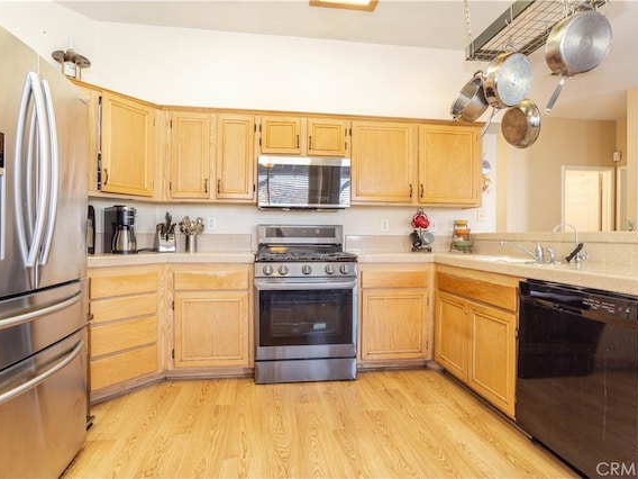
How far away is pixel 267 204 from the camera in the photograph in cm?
279

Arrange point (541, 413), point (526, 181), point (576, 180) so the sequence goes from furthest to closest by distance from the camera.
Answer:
point (576, 180) > point (526, 181) > point (541, 413)

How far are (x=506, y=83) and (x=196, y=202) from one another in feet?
7.69

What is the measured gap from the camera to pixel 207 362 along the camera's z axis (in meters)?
2.47

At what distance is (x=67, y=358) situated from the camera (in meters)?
1.47

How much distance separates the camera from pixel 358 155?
2.92 m

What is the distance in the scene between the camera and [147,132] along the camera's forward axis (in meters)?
2.60

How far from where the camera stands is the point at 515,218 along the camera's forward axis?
15.8ft

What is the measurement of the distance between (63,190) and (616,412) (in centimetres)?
238

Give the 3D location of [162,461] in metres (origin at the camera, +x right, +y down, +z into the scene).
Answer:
(-0.74, 1.04, 1.59)

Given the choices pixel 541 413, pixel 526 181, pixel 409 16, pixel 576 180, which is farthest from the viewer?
pixel 576 180

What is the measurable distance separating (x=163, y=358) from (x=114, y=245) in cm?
92

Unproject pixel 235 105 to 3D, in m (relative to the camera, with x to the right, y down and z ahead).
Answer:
(-0.74, -1.18, 2.99)

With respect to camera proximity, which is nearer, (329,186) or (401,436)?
(401,436)

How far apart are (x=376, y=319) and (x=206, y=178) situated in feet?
5.76

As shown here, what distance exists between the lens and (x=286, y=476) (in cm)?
151

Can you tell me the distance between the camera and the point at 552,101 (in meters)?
1.92

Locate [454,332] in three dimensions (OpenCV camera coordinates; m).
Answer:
(0.96, 0.66, 2.48)

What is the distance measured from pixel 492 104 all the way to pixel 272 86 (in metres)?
1.82

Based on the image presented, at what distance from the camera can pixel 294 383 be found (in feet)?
8.11

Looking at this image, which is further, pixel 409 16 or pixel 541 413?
pixel 409 16

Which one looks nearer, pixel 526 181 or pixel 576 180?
pixel 526 181

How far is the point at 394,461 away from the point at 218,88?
9.81 ft
